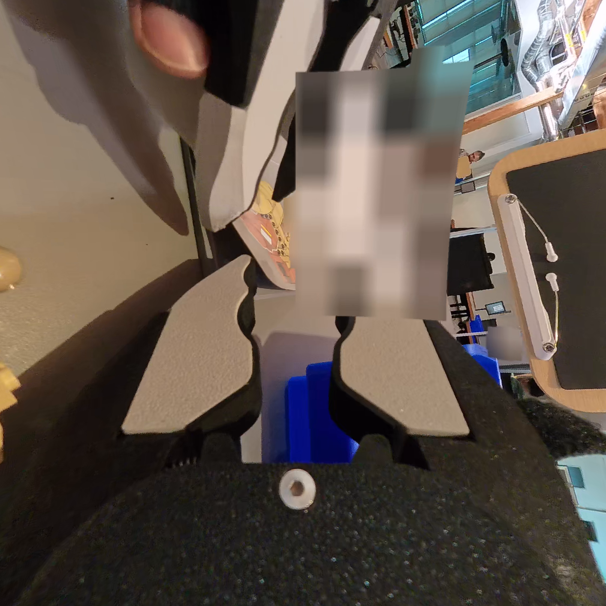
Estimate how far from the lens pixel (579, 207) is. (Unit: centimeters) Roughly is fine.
I'd say 38 cm.

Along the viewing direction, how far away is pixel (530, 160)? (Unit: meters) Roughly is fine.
0.40 m or so.

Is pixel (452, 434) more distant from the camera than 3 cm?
Yep

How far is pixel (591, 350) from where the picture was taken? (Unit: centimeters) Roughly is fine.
Maybe 37 cm.

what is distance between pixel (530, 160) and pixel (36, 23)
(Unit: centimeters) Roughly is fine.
Roughly 51 cm.

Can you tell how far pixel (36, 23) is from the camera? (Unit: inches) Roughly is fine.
Around 4 in.

